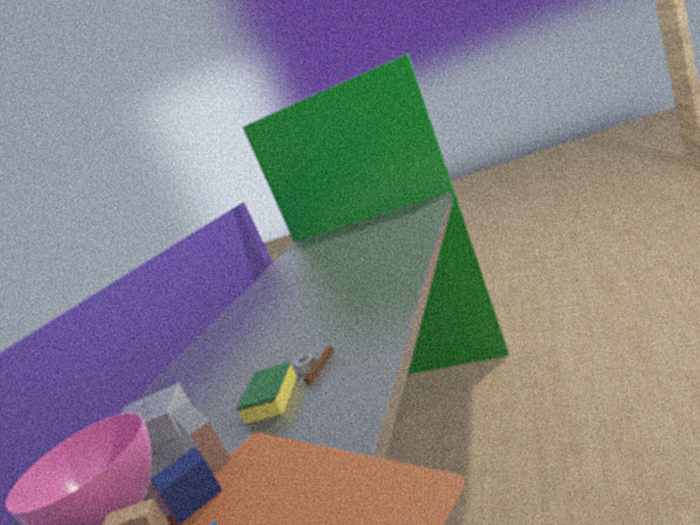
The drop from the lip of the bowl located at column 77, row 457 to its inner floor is 3.3 in.
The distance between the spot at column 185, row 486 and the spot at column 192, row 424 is 3.5 in.
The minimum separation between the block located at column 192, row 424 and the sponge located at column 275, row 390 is 1.9 in.
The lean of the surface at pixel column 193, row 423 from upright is 89 deg.
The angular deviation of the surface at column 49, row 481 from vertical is 17 deg.
